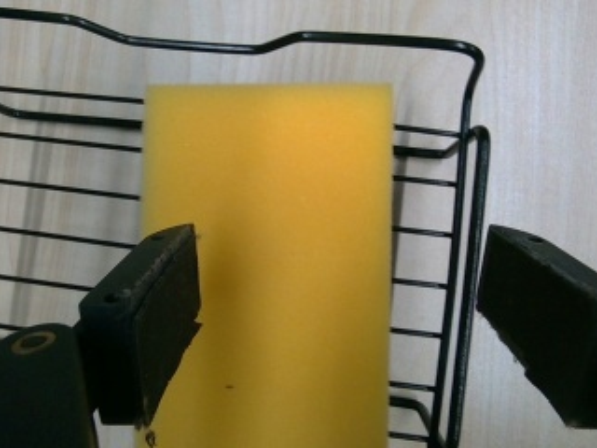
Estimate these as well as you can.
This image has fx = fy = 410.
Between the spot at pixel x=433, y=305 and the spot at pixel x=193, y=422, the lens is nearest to the spot at pixel x=193, y=422.
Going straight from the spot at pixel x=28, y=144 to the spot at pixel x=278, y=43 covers 12.9 cm.
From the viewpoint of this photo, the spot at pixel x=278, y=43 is 12.9 cm away.
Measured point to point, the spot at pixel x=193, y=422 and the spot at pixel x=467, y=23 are 18.4 cm apart.
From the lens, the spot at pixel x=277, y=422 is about 10.5 cm away.
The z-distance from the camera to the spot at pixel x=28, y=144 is 18.3 cm.
